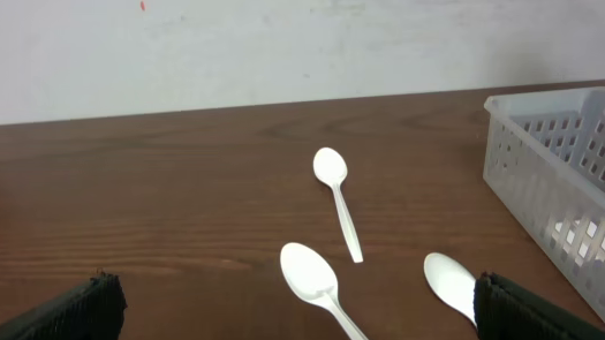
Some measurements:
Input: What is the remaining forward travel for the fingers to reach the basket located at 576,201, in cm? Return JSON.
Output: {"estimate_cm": 15.3}
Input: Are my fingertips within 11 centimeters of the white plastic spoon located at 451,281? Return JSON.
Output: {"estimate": false}
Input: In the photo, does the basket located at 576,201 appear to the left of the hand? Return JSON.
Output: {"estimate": false}
